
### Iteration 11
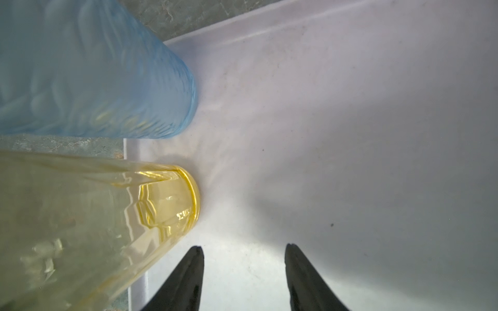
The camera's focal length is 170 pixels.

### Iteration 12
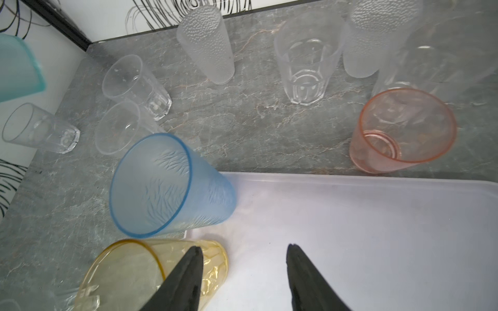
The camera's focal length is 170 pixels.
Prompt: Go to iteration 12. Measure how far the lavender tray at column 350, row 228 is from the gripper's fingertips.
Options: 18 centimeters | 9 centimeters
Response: 18 centimeters

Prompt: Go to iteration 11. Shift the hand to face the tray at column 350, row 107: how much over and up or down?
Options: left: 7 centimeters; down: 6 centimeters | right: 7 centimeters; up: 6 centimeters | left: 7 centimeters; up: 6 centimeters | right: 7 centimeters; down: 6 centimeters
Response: right: 7 centimeters; up: 6 centimeters

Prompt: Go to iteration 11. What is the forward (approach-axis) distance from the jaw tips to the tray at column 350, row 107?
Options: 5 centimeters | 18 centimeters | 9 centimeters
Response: 5 centimeters

